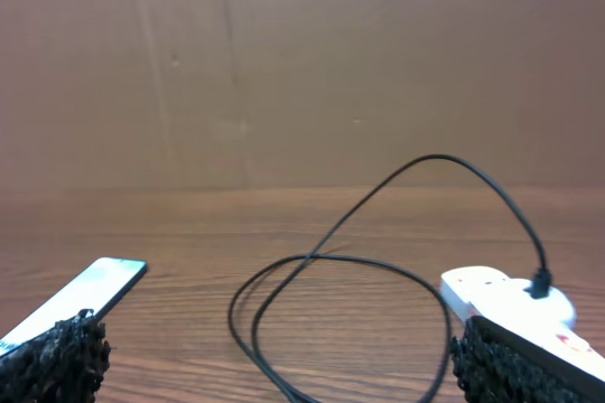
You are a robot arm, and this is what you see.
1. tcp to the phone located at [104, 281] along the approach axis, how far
roughly 26.9 cm
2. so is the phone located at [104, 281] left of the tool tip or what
yes
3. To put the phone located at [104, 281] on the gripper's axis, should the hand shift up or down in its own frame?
down
